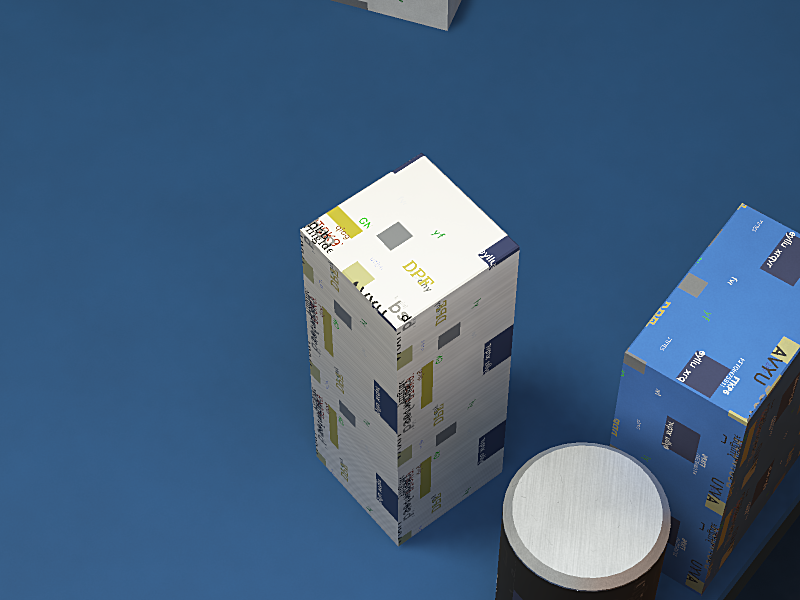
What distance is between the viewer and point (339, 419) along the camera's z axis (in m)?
0.957

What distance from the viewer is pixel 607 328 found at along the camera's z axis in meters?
1.065

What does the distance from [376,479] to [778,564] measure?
1031 millimetres

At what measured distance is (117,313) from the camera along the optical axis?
1071 millimetres

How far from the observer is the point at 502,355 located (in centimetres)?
91.9

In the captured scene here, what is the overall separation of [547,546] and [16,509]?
29.0 centimetres

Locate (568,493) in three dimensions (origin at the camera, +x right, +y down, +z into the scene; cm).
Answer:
(7.4, 8.5, 88.2)

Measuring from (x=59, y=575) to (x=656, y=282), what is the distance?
353 millimetres

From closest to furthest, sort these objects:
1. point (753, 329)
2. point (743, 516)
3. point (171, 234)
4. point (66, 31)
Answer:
point (753, 329) < point (743, 516) < point (171, 234) < point (66, 31)

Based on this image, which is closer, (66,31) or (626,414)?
(626,414)

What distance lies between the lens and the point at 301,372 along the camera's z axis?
104.9 centimetres

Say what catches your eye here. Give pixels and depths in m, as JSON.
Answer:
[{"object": "box", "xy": [718, 392], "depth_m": 0.848}]

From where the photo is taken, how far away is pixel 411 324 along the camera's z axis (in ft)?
2.749

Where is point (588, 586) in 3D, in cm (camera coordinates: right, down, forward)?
(8.1, 12.3, 85.9)

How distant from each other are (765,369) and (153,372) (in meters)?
0.346

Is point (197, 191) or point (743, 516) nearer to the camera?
point (743, 516)

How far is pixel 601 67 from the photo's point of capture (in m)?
1.170

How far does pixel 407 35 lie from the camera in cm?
118.5
